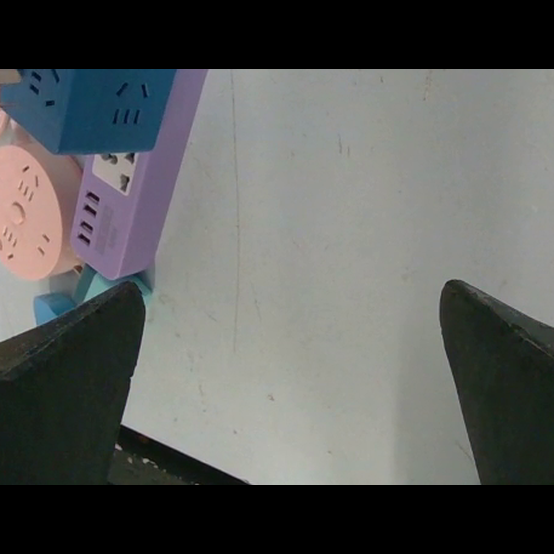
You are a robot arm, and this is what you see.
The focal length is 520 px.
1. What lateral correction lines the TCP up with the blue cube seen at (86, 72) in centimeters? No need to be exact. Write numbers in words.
Nine centimetres left.
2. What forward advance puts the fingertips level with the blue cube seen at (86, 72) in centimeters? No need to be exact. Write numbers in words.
Twelve centimetres.
